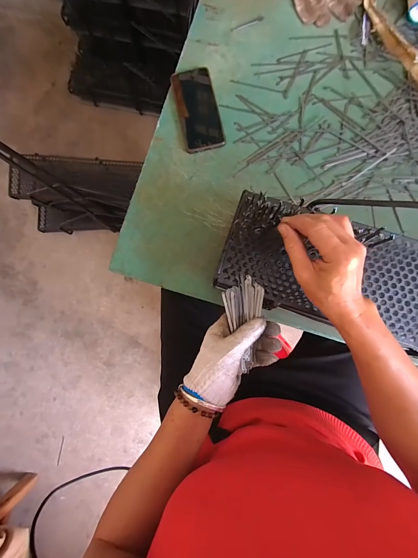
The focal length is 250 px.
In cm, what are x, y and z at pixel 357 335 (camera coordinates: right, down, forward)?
(16.2, 6.1, 27.8)

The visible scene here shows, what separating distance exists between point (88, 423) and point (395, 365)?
115.7 cm

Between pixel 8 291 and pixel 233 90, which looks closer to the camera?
pixel 233 90

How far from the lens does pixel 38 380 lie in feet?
3.447

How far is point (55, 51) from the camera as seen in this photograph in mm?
1258

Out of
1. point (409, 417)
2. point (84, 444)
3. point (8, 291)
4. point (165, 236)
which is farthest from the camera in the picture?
point (8, 291)

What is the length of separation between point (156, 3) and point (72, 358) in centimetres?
135.1

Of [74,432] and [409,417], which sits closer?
[409,417]

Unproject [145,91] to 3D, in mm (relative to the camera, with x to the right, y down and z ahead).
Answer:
(-267, -789, 1072)

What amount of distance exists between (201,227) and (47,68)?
4.708 feet

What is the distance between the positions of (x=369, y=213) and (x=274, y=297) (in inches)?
10.28

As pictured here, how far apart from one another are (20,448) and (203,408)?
3.904ft

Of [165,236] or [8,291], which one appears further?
[8,291]

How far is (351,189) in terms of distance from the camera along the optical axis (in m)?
0.456

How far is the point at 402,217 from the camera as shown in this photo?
449 millimetres

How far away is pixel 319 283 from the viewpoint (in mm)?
267

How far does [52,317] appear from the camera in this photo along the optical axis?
1124 millimetres

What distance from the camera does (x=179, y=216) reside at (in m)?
0.461

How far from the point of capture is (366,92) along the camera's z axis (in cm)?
47.8

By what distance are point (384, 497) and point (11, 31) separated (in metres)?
2.210

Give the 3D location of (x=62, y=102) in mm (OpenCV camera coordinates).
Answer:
(-695, -839, 1210)

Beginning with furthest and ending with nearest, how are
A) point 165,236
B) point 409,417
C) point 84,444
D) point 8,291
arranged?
point 8,291 > point 84,444 > point 165,236 > point 409,417

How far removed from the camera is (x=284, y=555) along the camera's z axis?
0.197 meters
